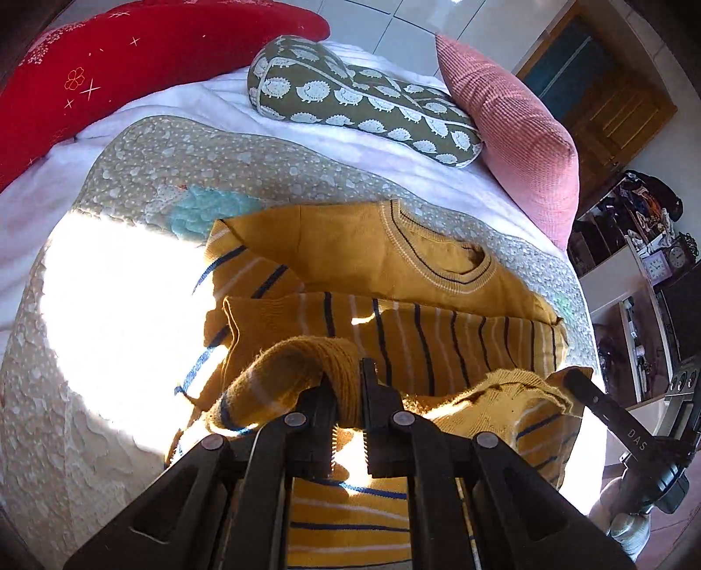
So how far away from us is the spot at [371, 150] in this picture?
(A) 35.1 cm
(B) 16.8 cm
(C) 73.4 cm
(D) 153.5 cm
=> A
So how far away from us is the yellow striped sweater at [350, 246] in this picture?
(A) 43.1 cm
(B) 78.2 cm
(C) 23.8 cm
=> C
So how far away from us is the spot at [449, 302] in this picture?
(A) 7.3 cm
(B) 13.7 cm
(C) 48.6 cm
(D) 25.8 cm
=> D
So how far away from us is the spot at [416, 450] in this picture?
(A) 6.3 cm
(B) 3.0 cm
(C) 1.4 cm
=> A
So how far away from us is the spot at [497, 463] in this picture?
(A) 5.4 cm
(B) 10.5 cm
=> A
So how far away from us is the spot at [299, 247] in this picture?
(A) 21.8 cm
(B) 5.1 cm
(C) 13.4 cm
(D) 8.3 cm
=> A
